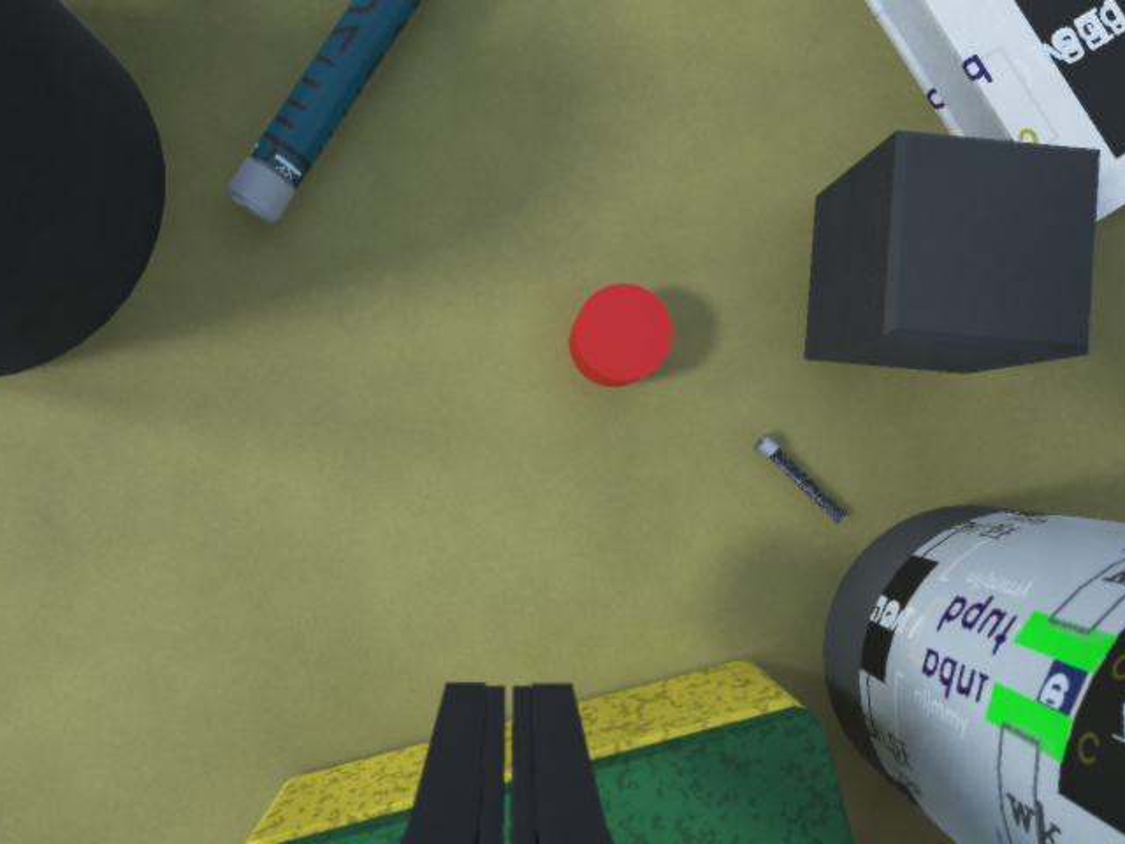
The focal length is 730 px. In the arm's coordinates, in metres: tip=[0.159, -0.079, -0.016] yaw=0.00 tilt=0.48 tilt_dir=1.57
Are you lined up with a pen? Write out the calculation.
Pen: pixel (319, 104)
Going straight down, the gripper lands at: (508, 624)
Error right in the picture ≈ -0.036 m
Error up in the picture ≈ 0.095 m
Picture right, in the arm's axes = (cos(yaw), sin(yaw)) = (cos(0.00), sin(0.00)) = (1.000, 0.000)
Picture up, in the arm's axes = (-sin(yaw), cos(yaw)) = (0.000, 1.000)
Move = error right × picture right + error up × picture up = -0.036 × (1.000, 0.000) + 0.095 × (0.000, 1.000) = (-0.036, 0.095) m
Goal = tip + move = (0.159, -0.079) + (-0.036, 0.095) = (0.123, 0.016) m
Length of the move = √((-0.036)² + 0.095²) = 0.102 m
Lined up (within 0.02 m)? 0.102 ≥ 0.02, so no
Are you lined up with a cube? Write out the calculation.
Cube: pixel (955, 255)
Going straight down, the gripper lands at: (508, 624)
Error right in the picture ≈ 0.067 m
Error up in the picture ≈ 0.064 m
Picture right, in the arm's axes = (cos(yaw), sin(yaw)) = (cos(0.00), sin(0.00)) = (1.000, 0.000)
Picture up, in the arm's axes = (-sin(yaw), cos(yaw)) = (0.000, 1.000)
Move = error right × picture right + error up × picture up = 0.067 × (1.000, 0.000) + 0.064 × (0.000, 1.000) = (0.067, 0.064) m
Goal = tip + move = (0.159, -0.079) + (0.067, 0.064) = (0.226, -0.015) m
Length of the move = √(0.067² + 0.064²) = 0.093 m
Lined up (within 0.02 m)? 0.093 ≥ 0.02, so no
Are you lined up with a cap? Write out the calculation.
Cap: pixel (621, 334)
Going straight down, the gripper lands at: (508, 624)
Error right in the picture ≈ 0.018 m
Error up in the picture ≈ 0.054 m
Picture right, in the arm's axes = (cos(yaw), sin(yaw)) = (cos(0.00), sin(0.00)) = (1.000, 0.000)
Picture up, in the arm's axes = (-sin(yaw), cos(yaw)) = (0.000, 1.000)
Move = error right × picture right + error up × picture up = 0.018 × (1.000, 0.000) + 0.054 × (0.000, 1.000) = (0.018, 0.054) m
Goal = tip + move = (0.159, -0.079) + (0.018, 0.054) = (0.177, -0.025) m
Length of the move = √(0.018² + 0.054²) = 0.057 m
Lined up (within 0.02 m)? 0.057 ≥ 0.02, so no
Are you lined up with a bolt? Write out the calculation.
Bolt: pixel (798, 477)
Going straight down, the gripper lands at: (508, 624)
Error right in the picture ≈ 0.054 m
Error up in the picture ≈ 0.029 m
Picture right, in the arm's axes = (cos(yaw), sin(yaw)) = (cos(0.00), sin(0.00)) = (1.000, 0.000)
Picture up, in the arm's axes = (-sin(yaw), cos(yaw)) = (0.000, 1.000)
Move = error right × picture right + error up × picture up = 0.054 × (1.000, 0.000) + 0.029 × (0.000, 1.000) = (0.054, 0.029) m
Goal = tip + move = (0.159, -0.079) + (0.054, 0.029) = (0.213, -0.050) m
Length of the move = √(0.054² + 0.029²) = 0.061 m
Lined up (within 0.02 m)? 0.061 ≥ 0.02, so no
